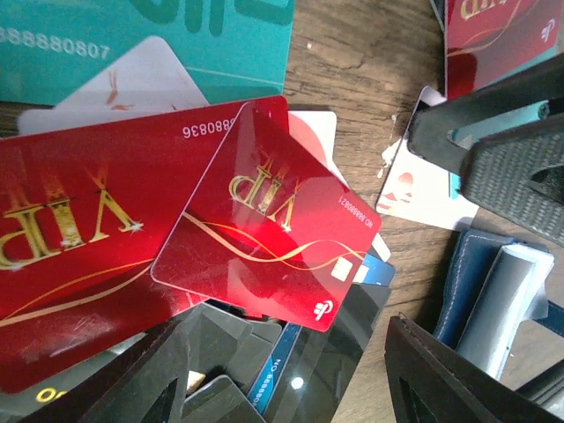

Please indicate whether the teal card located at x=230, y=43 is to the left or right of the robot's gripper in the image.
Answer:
left
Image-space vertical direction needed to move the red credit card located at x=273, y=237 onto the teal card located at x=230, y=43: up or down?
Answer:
up
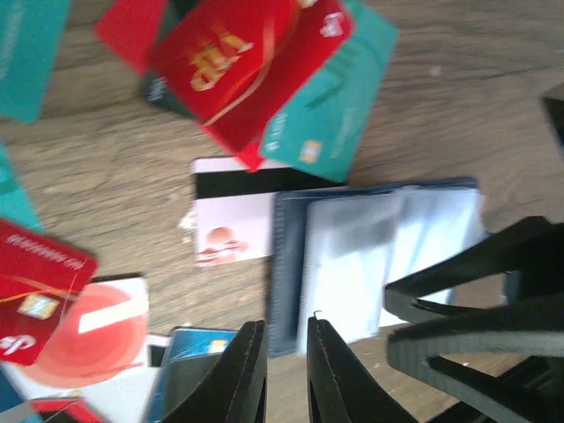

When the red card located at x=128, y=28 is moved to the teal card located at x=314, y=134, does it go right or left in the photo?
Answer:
right
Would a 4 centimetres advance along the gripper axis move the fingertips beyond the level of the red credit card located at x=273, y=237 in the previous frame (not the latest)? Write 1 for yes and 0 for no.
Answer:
1
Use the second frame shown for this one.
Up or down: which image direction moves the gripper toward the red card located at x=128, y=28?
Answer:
up
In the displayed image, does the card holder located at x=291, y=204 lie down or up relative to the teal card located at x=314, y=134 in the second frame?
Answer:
down
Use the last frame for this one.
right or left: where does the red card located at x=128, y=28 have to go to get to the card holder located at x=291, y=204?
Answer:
right
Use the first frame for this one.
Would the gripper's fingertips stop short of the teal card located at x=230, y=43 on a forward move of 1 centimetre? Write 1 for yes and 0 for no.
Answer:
1
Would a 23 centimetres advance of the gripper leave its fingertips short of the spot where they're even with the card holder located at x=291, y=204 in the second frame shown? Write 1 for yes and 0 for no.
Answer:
0
